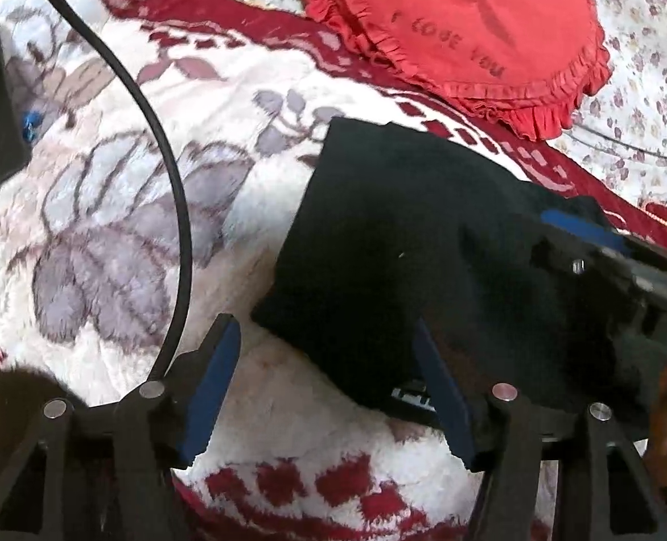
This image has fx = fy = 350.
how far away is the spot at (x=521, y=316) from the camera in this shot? Roughly 19.8 cm
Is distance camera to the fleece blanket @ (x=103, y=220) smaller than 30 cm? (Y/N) Y
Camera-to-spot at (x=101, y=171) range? Roughly 16.9 cm
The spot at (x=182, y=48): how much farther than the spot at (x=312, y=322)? Roughly 8.8 cm
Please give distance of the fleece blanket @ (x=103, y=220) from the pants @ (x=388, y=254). Roughly 15.1 cm
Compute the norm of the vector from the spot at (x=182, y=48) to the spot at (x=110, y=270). Roughly 22.5 cm
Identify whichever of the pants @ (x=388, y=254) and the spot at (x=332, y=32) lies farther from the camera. The spot at (x=332, y=32)
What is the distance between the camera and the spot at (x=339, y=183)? Roughly 17.1 cm
